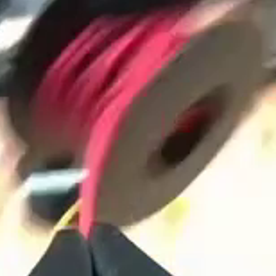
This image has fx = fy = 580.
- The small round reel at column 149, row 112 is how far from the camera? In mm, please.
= 134
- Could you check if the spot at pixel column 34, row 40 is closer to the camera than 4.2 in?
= no
